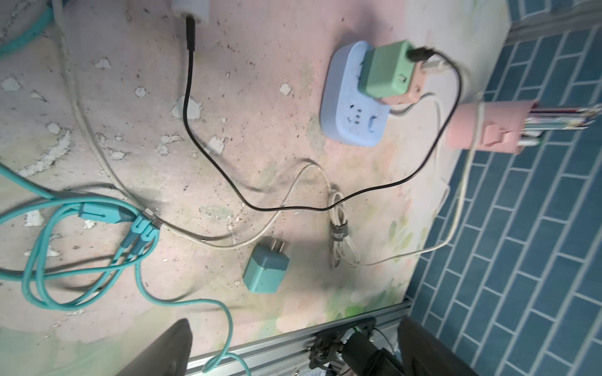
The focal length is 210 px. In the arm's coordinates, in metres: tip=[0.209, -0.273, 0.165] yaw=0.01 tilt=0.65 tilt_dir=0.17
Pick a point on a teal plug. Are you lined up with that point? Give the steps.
Teal plug: at (268, 263)
Where the gripper would land if lowered vertically: (202, 210)
Offset right in the picture ≈ 0.055 m
Offset up in the picture ≈ -0.067 m
Picture right, in the arm's axes = (cos(yaw), sin(yaw)) = (cos(0.01), sin(0.01)) = (1.000, 0.010)
Picture up, in the arm's axes = (-sin(yaw), cos(yaw)) = (-0.010, 1.000)
Move = offset right * picture right + offset up * picture up = 0.055 * (1.000, 0.010) + (-0.067) * (-0.010, 1.000) = (0.056, -0.066) m
Goal = tip + move = (0.209, -0.273) + (0.056, -0.066) = (0.265, -0.339) m
Distance to move = sqrt(0.056^2 + (-0.066)^2) = 0.087 m
Lined up (within 0.02 m)? 0.087 >= 0.02, so no
